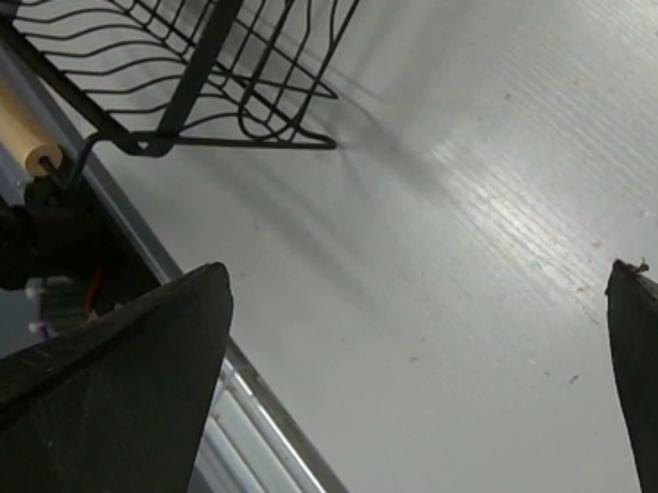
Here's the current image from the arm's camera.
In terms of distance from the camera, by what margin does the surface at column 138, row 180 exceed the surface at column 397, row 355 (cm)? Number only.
16.4

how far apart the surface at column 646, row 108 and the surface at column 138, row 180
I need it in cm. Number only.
43.4

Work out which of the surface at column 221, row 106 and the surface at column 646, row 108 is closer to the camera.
surface at column 646, row 108

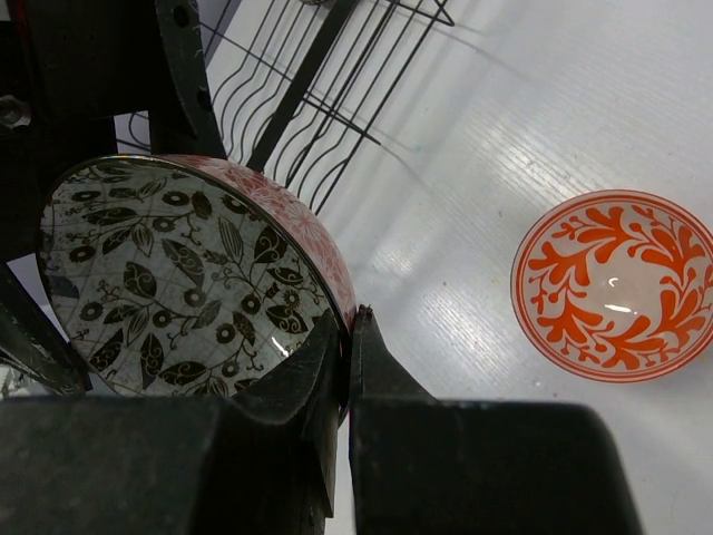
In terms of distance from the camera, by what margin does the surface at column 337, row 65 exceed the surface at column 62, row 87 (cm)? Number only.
32.0

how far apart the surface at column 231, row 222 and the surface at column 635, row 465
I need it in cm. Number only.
30.3

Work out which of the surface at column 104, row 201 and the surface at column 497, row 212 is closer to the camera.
surface at column 104, row 201

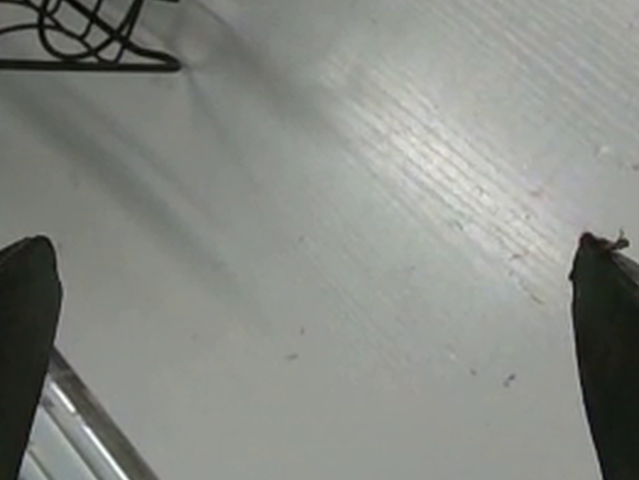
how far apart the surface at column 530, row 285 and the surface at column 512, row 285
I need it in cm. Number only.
0.8

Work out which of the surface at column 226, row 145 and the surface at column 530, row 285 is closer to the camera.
surface at column 530, row 285

